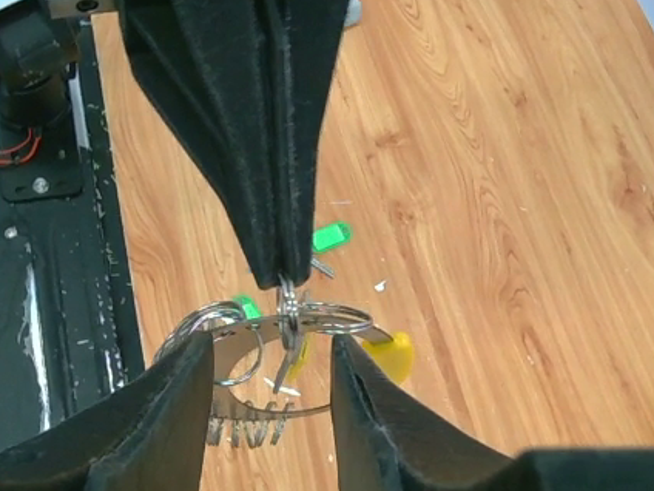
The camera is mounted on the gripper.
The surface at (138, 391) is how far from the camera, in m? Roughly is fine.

~0.10 m

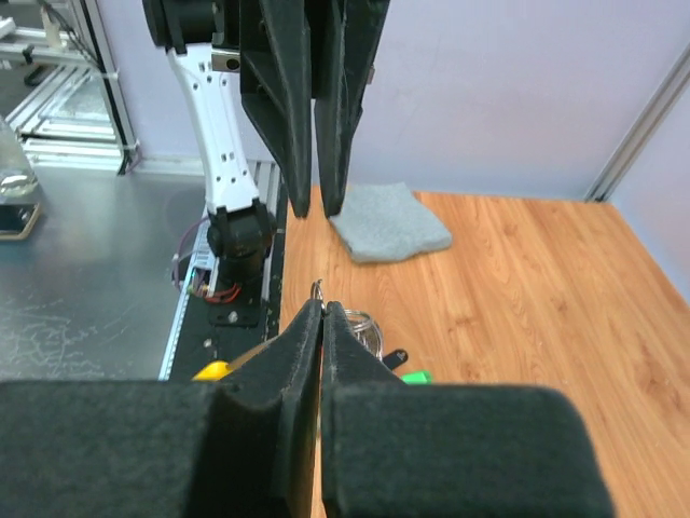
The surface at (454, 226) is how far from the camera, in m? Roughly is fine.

~0.81 m

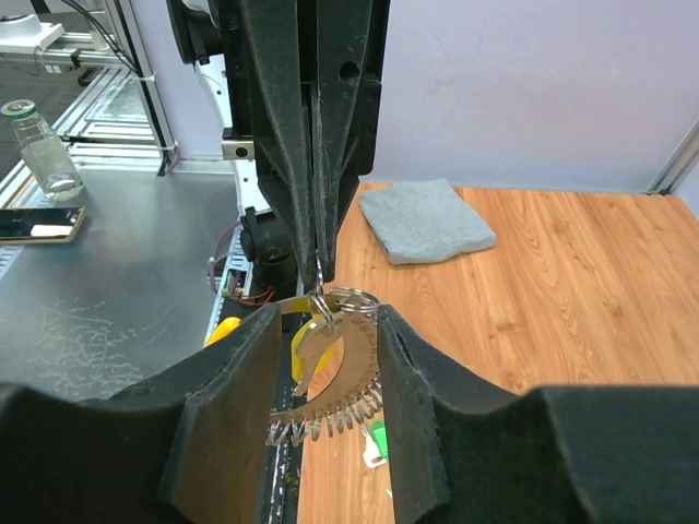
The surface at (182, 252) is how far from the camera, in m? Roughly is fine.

~0.70 m

